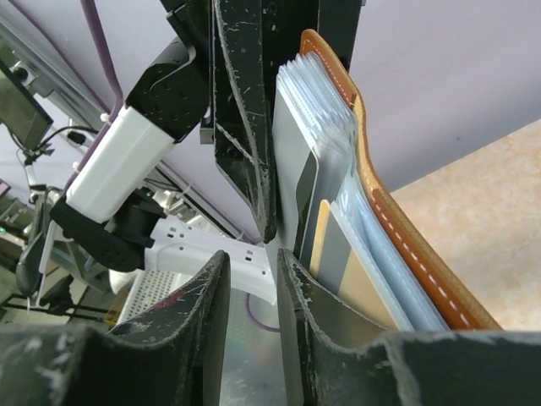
> Which side of the fingers is the brown cover at 464,313 on, and how far over, in cm? A rough figure will do. Format: JSON Use signs: + is right.
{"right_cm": 5}
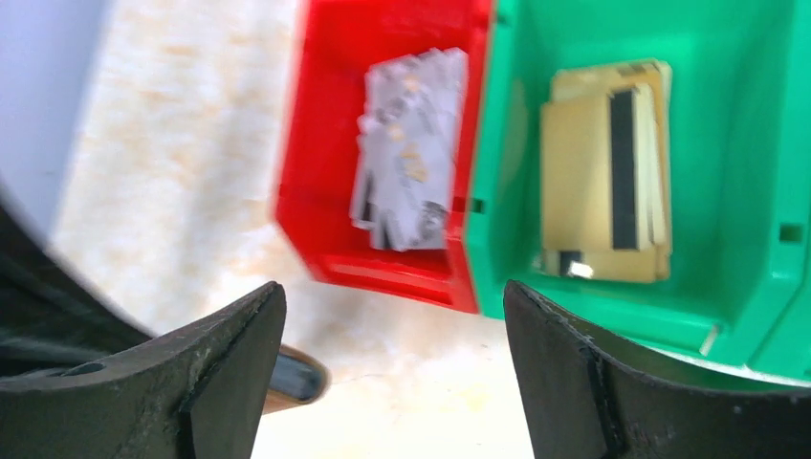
> Which side of the fingers is the red bin at 361,32 on, and how far over, in cm? A rough figure will do. Format: JSON Count right as positive.
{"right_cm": -2}
